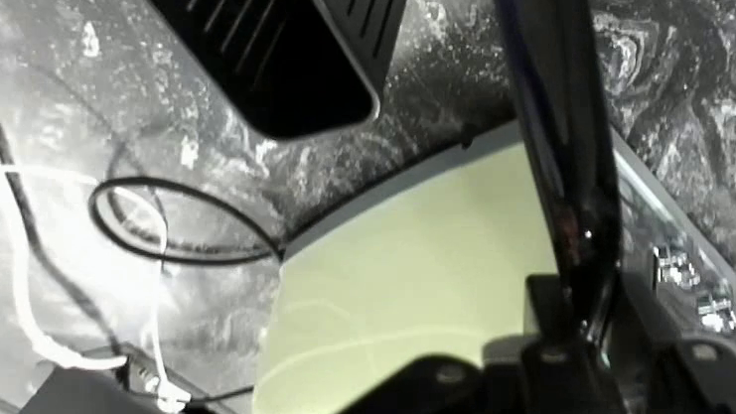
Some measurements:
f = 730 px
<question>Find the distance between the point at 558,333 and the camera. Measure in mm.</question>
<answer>133 mm</answer>
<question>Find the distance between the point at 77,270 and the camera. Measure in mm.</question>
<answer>621 mm</answer>
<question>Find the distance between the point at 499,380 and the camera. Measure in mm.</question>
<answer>124 mm</answer>
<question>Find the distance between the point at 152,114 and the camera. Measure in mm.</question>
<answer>467 mm</answer>
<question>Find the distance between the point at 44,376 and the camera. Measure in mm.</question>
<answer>792 mm</answer>
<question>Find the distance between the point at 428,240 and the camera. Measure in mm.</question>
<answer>403 mm</answer>
